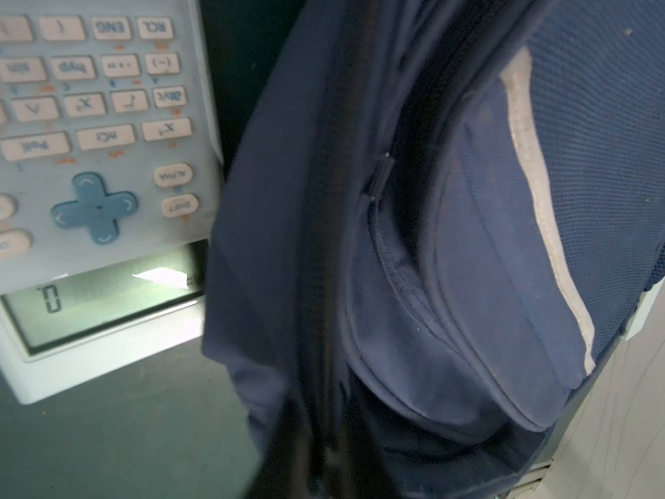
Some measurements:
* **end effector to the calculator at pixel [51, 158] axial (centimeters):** 2.3
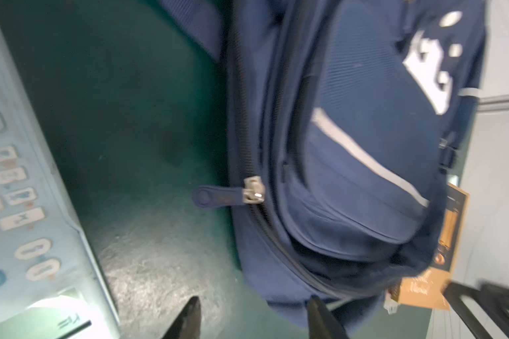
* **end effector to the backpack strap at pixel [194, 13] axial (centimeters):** 10.5
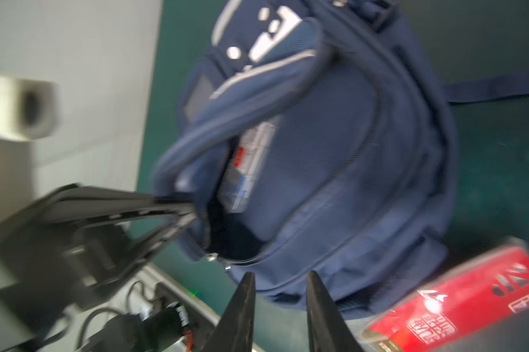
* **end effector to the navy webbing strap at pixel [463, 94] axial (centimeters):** 16.8
